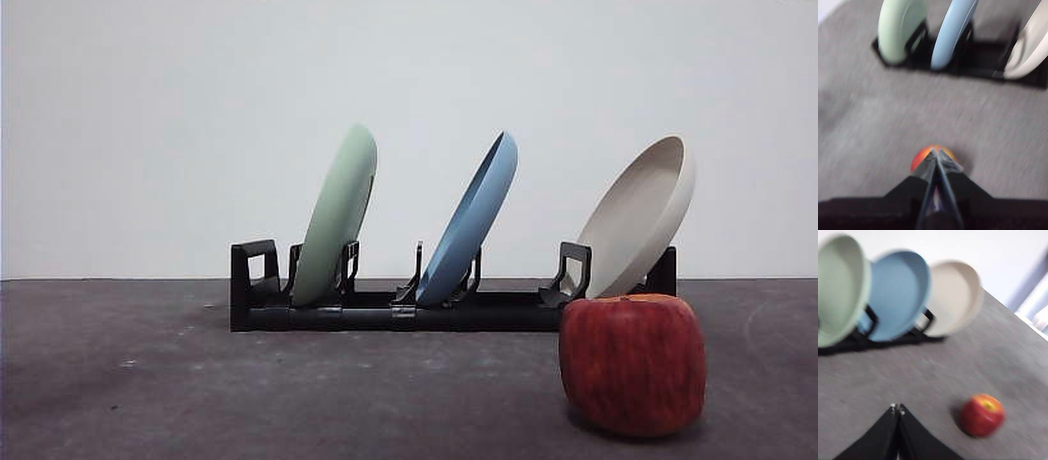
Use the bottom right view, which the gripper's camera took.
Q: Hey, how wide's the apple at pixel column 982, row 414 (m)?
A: 0.077 metres
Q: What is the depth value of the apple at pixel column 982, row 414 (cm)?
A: 41.8 centimetres
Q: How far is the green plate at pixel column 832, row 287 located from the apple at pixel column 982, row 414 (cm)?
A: 34.5 centimetres
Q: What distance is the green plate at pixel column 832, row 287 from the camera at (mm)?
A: 473 millimetres
